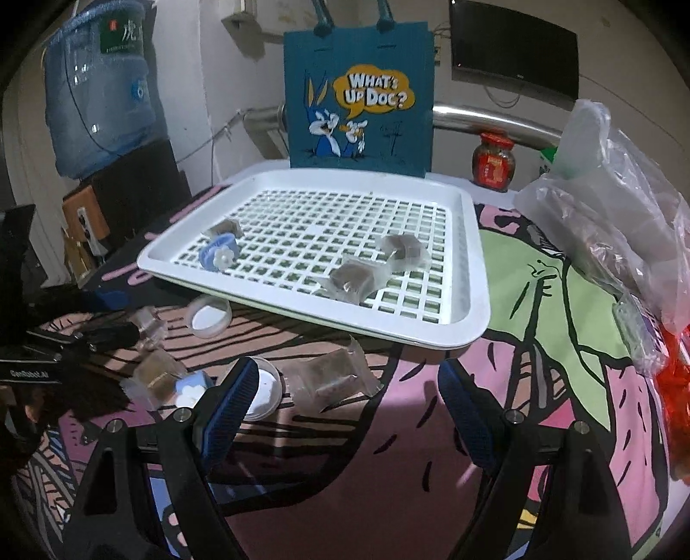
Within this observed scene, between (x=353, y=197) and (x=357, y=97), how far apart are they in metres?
0.21

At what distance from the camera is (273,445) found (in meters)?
0.12

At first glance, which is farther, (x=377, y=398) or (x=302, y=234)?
(x=302, y=234)

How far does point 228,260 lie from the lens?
0.23 metres

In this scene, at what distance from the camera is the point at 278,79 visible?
568 mm

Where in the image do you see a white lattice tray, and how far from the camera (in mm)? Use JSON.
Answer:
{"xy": [477, 276], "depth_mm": 172}

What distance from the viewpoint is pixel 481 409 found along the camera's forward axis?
76 mm

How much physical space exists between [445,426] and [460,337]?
52mm

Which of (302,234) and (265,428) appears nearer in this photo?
(265,428)

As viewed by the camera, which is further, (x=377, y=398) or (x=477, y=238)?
(x=477, y=238)

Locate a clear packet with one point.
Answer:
[332, 379]

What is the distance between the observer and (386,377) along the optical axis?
0.516 ft

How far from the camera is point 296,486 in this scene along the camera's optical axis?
0.11 m

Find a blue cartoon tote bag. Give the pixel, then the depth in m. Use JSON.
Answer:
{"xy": [360, 99], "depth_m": 0.369}

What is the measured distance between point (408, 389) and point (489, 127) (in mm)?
503

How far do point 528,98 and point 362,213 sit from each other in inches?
60.41

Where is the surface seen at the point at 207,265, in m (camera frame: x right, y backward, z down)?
(-0.123, -0.211, -0.021)

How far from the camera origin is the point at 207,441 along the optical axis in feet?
0.21

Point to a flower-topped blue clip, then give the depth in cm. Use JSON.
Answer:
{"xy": [192, 388], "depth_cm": 12.4}

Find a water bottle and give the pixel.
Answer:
(99, 95)

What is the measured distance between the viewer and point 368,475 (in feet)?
0.36

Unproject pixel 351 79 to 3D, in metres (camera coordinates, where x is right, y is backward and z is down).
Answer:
(0.007, -0.350, -0.360)

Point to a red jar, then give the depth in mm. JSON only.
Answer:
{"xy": [494, 162], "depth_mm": 376}
